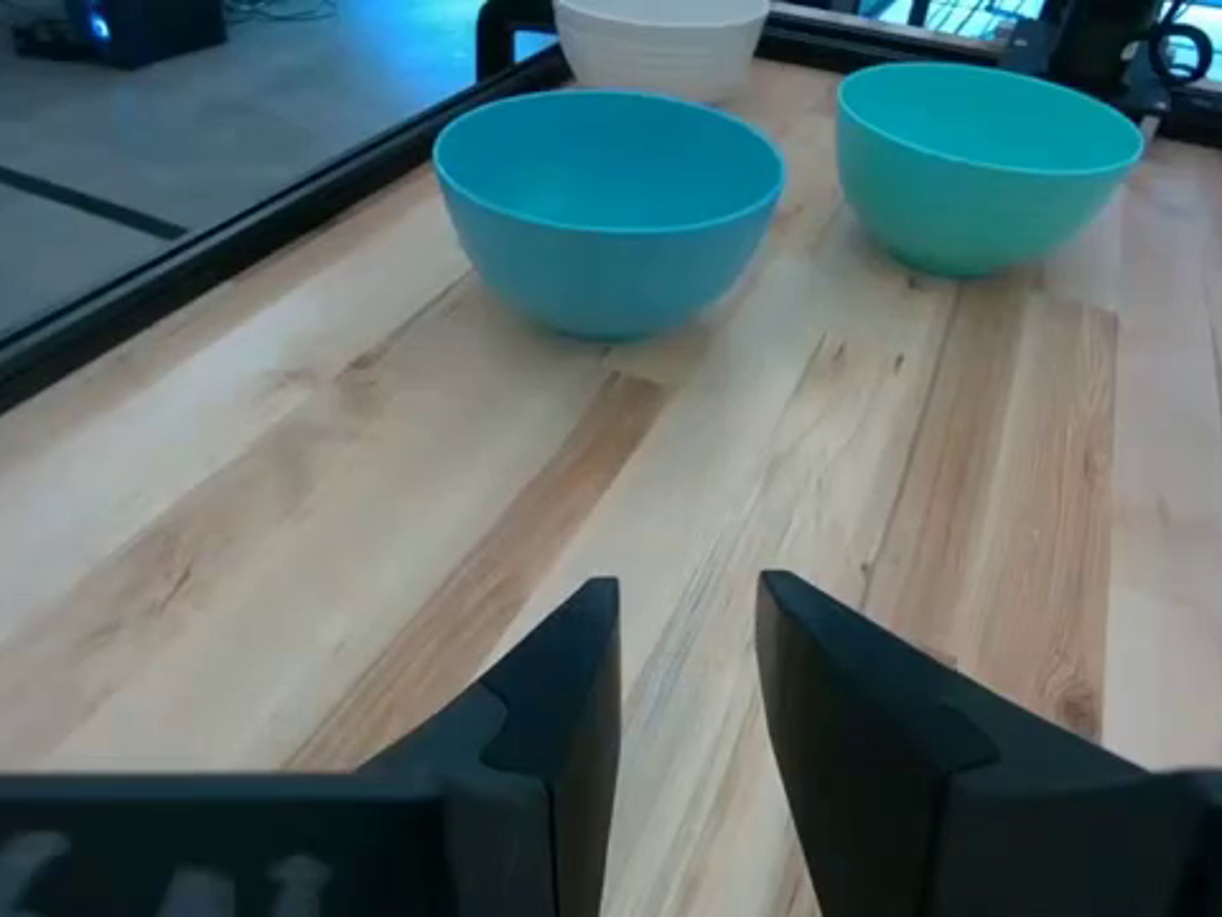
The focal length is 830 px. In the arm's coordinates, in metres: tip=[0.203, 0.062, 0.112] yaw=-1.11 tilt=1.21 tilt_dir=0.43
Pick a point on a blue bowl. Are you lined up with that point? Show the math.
Blue bowl: pixel (607, 207)
Spot straight below the gripper: below the image
Error right in the image ≈ -0.004 m
Error up in the image ≈ 0.334 m
Image right, in the arm's axes = (cos(yaw), sin(yaw)) = (cos(-1.11), sin(-1.11)) = (0.445, -0.896)
Image up, in the arm's axes = (-sin(yaw), cos(yaw)) = (0.896, 0.445)
Move = error right × image right + error up × image up = -0.004 × (0.445, -0.896) + 0.334 × (0.896, 0.445) = (0.297, 0.152) m
New position = tip + move = (0.203, 0.062) + (0.297, 0.152) = (0.500, 0.214) m
Distance to move = √(0.297² + 0.152²) = 0.334 m
Lined up (within 0.02 m)? 0.334 ≥ 0.02, so no
